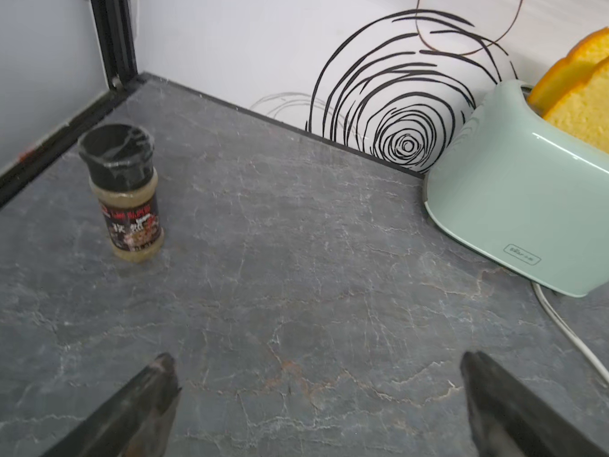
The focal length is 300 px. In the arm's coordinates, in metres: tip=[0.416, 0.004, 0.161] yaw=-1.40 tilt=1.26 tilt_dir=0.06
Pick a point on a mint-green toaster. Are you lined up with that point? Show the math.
Mint-green toaster: pixel (545, 201)
Going straight down, the gripper lands at: (243, 439)
Gap right in the picture ~ 0.236 m
Gap up in the picture ~ 0.162 m
Picture right, in the arm's axes = (cos(yaw), sin(yaw)) = (cos(-1.40), sin(-1.40)) = (0.170, -0.985)
Picture up, in the arm's axes = (-sin(yaw), cos(yaw)) = (0.985, 0.170)
Move = gap right * picture right + gap up * picture up = 0.236 * (0.170, -0.985) + 0.162 * (0.985, 0.170) = (0.200, -0.205) m
New position = tip + move = (0.416, 0.004) + (0.200, -0.205) = (0.616, -0.201) m
Distance to move = sqrt(0.200**2 + (-0.205)**2) = 0.286 m
Lined up (within 0.02 m)? 0.286 >= 0.02, so no
